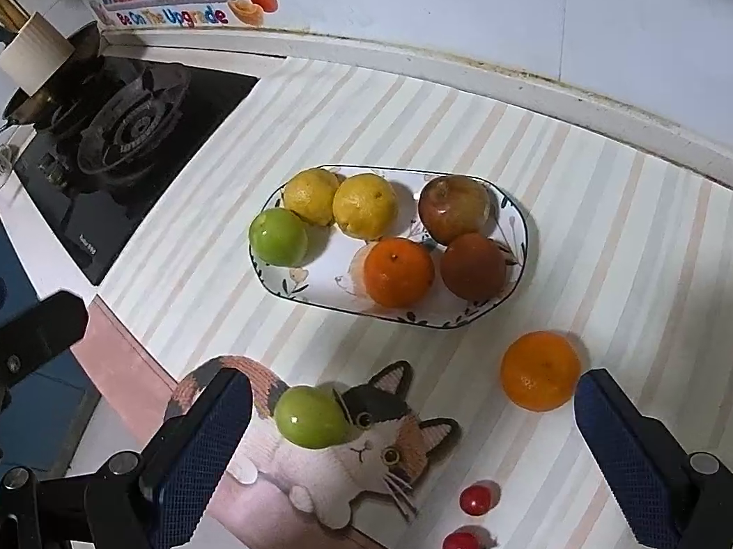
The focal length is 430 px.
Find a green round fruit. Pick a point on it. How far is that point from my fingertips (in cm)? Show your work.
Where the fingertips would meet: pixel (414, 373), depth: about 12.9 cm
Green round fruit: pixel (276, 232), depth: about 38.8 cm
Forward = object depth - fingertip depth = 38.8 - 12.9 = 25.9 cm
Right of the fingertips: about -12.6 cm
Down from the fingertips: about -5.8 cm
Straight-line distance = sqrt(forward^2 + right^2 + down^2) = sqrt(25.9^2 + (-12.6)^2 + (-5.8)^2) = 29.4 cm
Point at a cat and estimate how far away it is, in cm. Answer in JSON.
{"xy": [389, 449], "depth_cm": 33.9}
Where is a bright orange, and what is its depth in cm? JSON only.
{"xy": [540, 367], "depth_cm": 30.5}
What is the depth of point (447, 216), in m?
0.365
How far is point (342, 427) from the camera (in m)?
0.328
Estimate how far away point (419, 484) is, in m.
0.321
